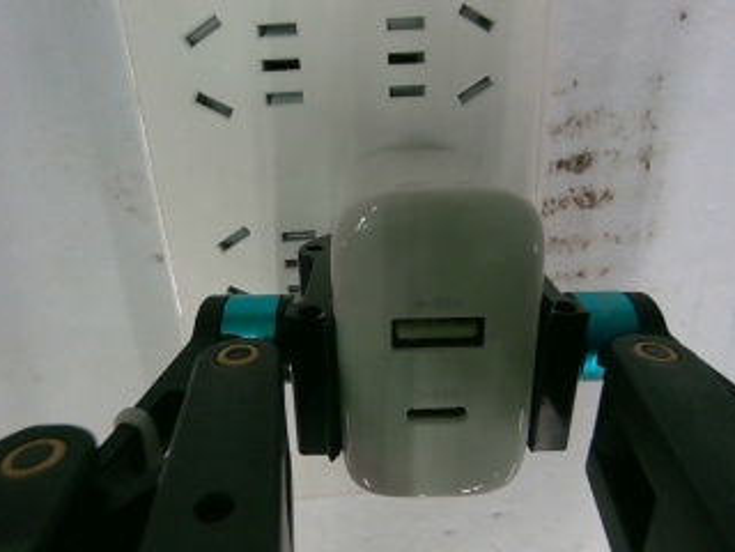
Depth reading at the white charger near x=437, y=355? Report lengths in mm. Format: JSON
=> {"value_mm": 79}
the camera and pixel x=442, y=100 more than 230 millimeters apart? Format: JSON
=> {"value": false}
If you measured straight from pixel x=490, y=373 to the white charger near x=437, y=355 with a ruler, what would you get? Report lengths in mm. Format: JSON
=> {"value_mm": 9}
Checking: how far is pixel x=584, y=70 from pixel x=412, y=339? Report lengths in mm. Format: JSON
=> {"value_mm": 99}
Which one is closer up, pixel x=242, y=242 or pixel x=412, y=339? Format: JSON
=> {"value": "pixel x=412, y=339"}
